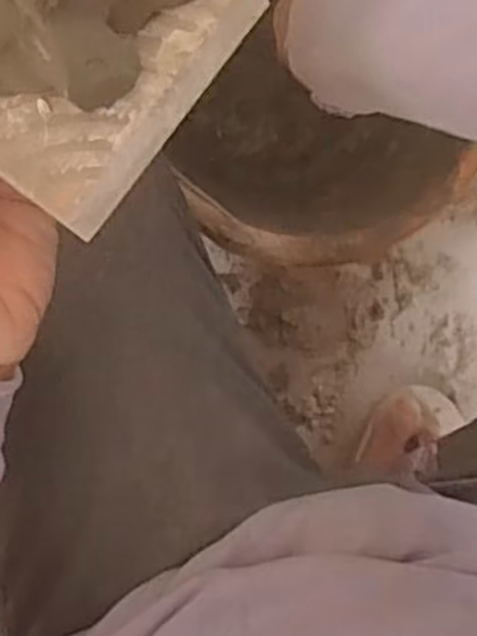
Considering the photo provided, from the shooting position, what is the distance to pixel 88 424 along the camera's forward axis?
14.46 inches

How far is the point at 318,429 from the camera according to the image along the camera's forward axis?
2.279 ft

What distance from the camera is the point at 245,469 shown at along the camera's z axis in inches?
15.97

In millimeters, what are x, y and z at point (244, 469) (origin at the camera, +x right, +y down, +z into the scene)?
(1, 74, 404)

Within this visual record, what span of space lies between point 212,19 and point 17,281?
0.103 m

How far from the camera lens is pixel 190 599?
343mm

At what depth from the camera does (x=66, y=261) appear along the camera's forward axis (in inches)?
14.48

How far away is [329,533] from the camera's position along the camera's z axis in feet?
1.184

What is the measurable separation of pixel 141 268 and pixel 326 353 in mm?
336

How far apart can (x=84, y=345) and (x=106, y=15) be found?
0.593 feet

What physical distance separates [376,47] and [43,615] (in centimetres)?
29.2

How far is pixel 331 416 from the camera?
696mm

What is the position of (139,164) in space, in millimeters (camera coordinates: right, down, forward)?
(-31, -47, 240)

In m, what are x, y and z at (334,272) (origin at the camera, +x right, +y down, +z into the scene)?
(0.078, -0.040, 0.689)

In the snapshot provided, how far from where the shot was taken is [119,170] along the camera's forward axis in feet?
0.775

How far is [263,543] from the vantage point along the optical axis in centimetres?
35.9
